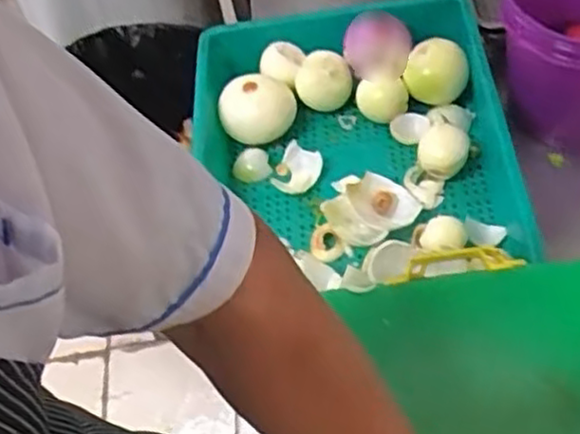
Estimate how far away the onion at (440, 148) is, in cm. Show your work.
Endpoints: (443, 122), (443, 181)
True size ≈ 7.7 cm
Size in pixels = 181 - 122 = 59 px
Focal length ≈ 720 px
Distance from the camera = focal length × true size / size in pixels = 720 × 7.7 / 59 = 94.0 cm
